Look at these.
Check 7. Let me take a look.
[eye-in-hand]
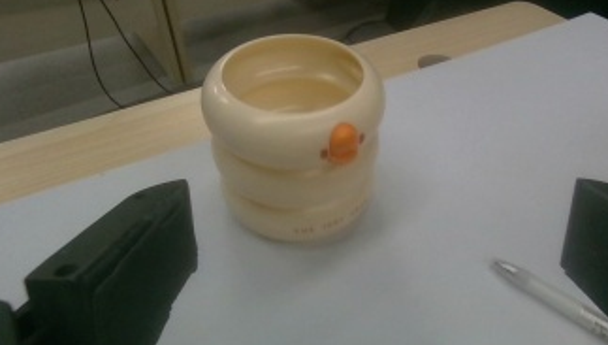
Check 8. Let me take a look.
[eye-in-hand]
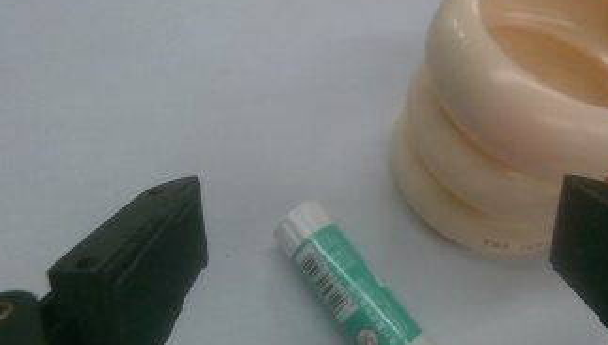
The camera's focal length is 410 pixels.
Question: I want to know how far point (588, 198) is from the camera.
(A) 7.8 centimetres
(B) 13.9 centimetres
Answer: A

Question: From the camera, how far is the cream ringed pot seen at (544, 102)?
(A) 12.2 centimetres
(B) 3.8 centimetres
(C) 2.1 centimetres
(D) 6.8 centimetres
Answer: A

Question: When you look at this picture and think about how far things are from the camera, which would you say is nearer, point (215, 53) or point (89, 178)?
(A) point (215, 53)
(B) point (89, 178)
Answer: B

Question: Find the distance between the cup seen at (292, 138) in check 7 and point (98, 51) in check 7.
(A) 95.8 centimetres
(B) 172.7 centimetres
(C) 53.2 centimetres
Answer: B

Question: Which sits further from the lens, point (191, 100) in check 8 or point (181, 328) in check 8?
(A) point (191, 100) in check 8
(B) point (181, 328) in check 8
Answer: A

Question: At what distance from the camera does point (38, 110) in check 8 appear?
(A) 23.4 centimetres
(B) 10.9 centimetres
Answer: A

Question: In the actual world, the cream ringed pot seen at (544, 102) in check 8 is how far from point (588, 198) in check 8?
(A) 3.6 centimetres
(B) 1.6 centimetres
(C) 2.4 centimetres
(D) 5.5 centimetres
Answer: D

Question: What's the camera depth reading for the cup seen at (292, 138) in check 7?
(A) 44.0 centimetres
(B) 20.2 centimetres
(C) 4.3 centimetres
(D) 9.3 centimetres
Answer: B

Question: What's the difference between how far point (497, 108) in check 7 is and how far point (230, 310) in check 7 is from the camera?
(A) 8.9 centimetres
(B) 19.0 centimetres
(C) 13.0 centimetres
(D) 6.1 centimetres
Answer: C

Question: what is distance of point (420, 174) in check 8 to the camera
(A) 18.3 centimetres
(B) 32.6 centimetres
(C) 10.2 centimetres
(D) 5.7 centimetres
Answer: A

